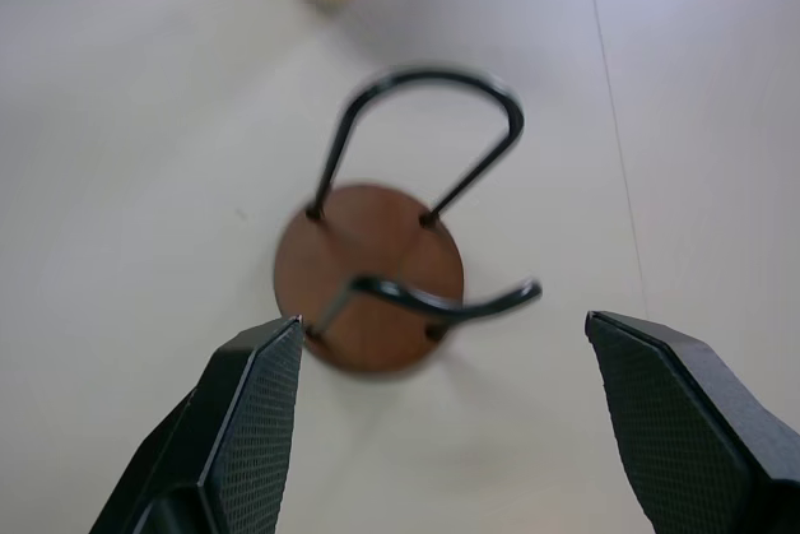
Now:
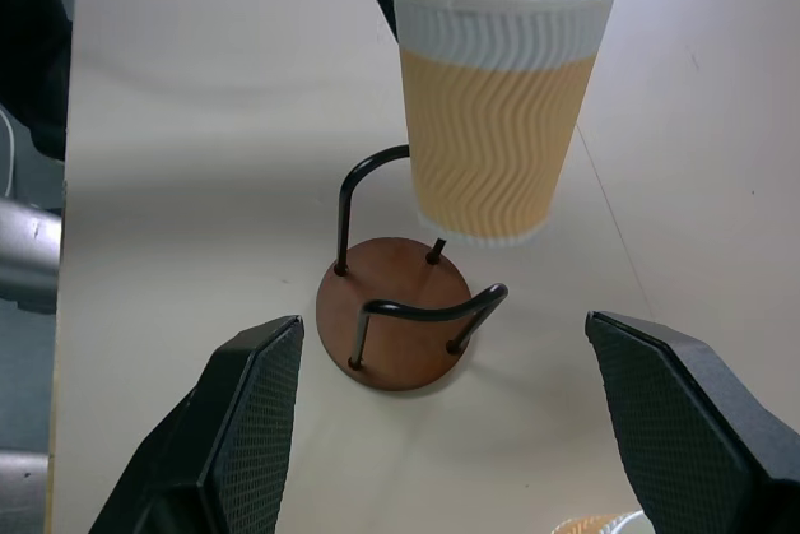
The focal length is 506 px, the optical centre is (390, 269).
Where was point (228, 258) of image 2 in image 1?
[175, 174]
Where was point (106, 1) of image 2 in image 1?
out of view
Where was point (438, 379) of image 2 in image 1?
[410, 365]
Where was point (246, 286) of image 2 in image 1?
[193, 214]
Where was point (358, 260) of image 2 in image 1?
[338, 208]
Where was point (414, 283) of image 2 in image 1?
[400, 248]
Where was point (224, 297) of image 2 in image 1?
[162, 223]
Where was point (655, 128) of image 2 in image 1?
[683, 122]
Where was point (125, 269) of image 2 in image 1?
[31, 163]
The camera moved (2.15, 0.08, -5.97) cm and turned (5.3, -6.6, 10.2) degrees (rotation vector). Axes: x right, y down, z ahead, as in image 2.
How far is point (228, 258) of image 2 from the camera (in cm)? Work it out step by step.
In image 1: (175, 174)
Lens distortion: small
Corrected for the turn = (175, 174) rotated by (-5.3, 6.6, -10.2) degrees = (234, 257)
Disparity in x = 234 − 228 = 6 px, too small to triangulate
Depth ≈ 33.1 cm
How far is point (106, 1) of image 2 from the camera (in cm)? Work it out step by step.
In image 1: out of view, so can't triangulate
Depth ≈ 40.9 cm
